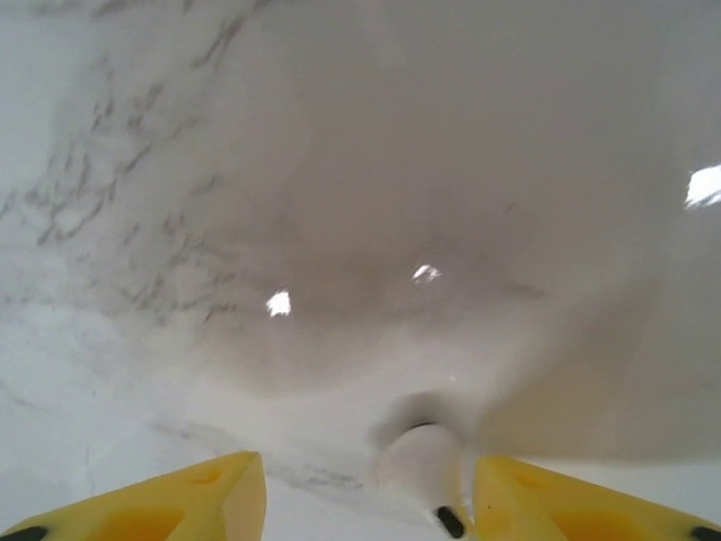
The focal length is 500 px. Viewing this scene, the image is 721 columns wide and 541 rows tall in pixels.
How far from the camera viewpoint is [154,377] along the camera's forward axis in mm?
111

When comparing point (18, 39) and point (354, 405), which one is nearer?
point (18, 39)

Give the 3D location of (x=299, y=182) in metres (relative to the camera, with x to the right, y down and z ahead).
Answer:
(-0.009, -0.013, 0.076)

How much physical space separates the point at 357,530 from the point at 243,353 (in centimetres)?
6.1

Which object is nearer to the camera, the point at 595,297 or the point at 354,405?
the point at 595,297

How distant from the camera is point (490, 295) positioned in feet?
0.255

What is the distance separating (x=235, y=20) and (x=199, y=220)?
0.032 meters

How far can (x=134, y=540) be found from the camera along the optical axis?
0.071 meters

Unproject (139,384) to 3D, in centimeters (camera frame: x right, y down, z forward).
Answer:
(-5.1, 2.6, 11.4)

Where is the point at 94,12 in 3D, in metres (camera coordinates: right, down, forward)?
(-0.036, -0.035, 0.069)

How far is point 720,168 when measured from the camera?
0.060 m

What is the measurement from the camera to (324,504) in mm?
123

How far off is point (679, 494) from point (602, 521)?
0.115 ft

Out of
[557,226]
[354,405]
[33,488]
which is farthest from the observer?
[33,488]

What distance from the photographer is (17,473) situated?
0.157 m

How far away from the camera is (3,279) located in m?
0.105

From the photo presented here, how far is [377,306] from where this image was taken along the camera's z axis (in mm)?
85

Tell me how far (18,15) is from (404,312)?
2.83 inches

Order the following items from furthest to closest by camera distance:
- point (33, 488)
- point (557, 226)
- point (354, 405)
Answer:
1. point (33, 488)
2. point (354, 405)
3. point (557, 226)

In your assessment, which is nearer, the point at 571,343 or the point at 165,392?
the point at 571,343

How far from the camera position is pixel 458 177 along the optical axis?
69 mm
